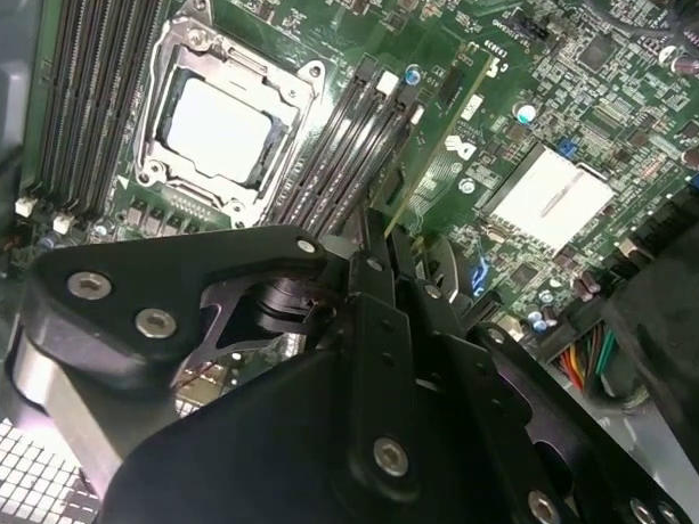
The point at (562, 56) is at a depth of 0.19 m.
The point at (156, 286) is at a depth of 0.08 m.
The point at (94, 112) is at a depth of 0.22 m.
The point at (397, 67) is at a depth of 0.20 m.
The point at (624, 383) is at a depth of 0.22 m.
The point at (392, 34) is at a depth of 0.19 m.
